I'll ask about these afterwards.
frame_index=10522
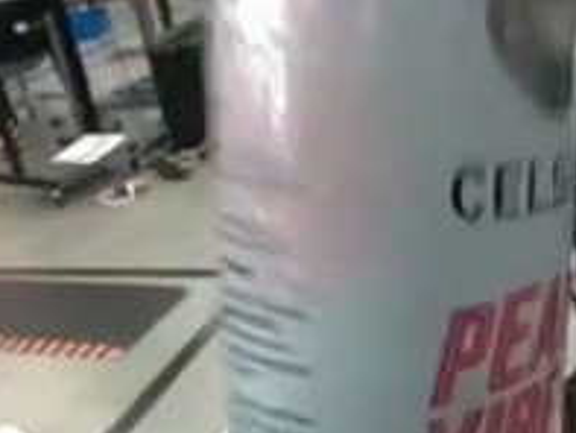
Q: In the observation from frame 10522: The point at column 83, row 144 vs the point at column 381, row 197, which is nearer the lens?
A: the point at column 381, row 197
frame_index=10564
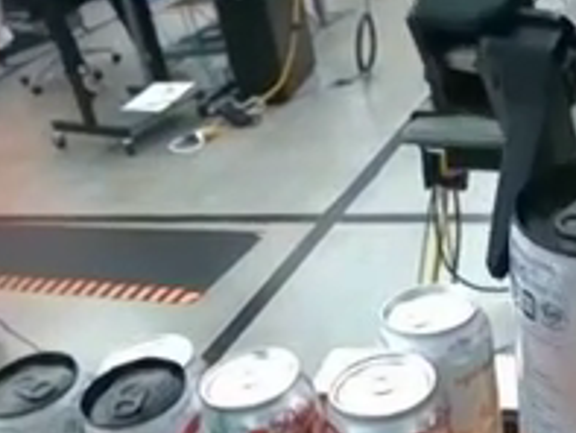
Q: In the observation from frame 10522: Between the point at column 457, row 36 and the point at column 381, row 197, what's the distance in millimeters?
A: 23 mm
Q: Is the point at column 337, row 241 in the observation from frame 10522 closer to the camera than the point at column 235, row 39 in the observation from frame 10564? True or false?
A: true
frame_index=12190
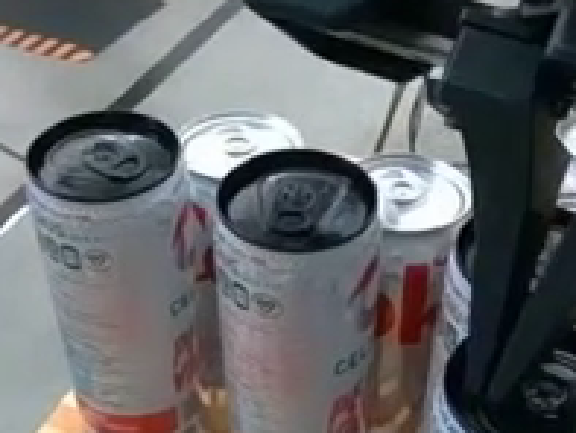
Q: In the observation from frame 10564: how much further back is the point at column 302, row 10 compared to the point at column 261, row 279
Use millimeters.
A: 1741 mm
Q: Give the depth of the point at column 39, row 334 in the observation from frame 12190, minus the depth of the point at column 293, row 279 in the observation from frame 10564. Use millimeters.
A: -1104 mm
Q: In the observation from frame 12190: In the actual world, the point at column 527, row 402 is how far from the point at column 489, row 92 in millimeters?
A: 81 mm
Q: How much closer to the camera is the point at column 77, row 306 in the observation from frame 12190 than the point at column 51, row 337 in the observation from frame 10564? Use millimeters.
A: 2662 mm
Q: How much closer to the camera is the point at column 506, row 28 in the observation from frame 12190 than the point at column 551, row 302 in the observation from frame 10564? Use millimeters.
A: 67 mm
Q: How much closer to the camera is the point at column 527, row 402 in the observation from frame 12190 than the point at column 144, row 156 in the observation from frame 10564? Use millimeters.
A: 4105 mm
